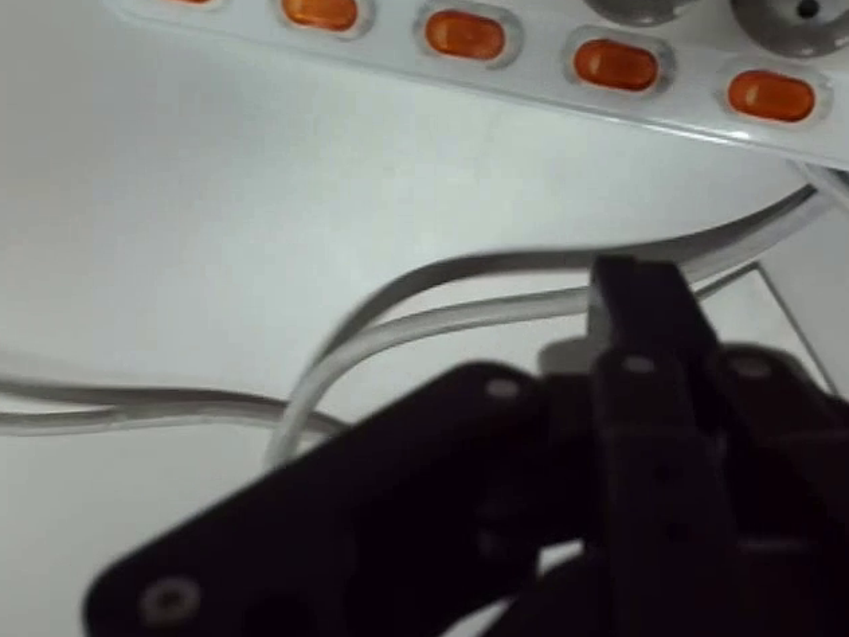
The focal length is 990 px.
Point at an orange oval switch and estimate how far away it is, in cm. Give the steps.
Location: (615, 65)
Opposite edges: (573, 54), (658, 76)
Span in pixels = sqrt((658 - 573)**2 + (76 - 54)**2) = 88 px
Physical span ~ 2.4 cm
Depth = focal length * physical span / span in pixels = 990 * 2.4 / 88 = 27.0 cm
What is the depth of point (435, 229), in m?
0.336
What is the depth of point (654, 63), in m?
0.265
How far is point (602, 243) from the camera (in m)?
0.330
